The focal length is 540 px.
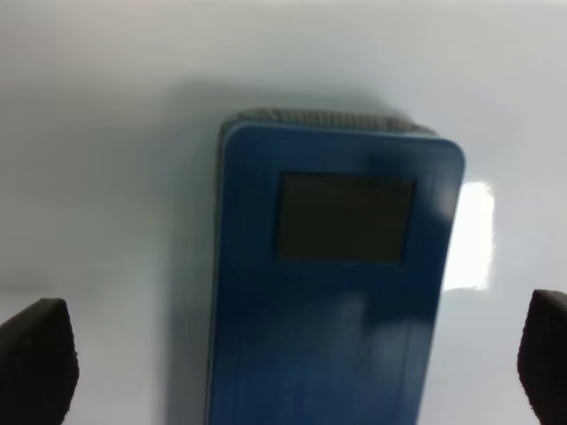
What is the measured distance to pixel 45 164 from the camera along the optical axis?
0.127 m

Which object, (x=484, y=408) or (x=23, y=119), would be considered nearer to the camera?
(x=23, y=119)

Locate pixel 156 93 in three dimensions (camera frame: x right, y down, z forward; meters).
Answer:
(-0.030, -0.028, 0.127)

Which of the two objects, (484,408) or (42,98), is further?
(484,408)

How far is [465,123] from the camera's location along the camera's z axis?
0.466ft

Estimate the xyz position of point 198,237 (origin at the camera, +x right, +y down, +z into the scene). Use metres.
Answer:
(-0.022, 0.006, 0.137)

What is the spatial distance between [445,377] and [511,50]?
0.305 ft

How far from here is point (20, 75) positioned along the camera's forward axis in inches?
4.82

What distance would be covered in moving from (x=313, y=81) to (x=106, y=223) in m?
0.061

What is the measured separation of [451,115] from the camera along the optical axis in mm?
141

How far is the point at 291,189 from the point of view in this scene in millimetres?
117

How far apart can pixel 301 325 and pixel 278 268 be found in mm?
15

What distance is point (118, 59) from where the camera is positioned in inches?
4.91

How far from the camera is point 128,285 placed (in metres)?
0.137

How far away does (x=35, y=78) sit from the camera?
0.123 metres

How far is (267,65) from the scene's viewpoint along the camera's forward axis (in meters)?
0.130

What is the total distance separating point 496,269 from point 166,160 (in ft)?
0.316

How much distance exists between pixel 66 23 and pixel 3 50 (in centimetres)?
1.5

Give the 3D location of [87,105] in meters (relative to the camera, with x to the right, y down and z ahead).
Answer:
(-0.046, -0.025, 0.126)

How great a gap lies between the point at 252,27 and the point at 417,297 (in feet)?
0.245
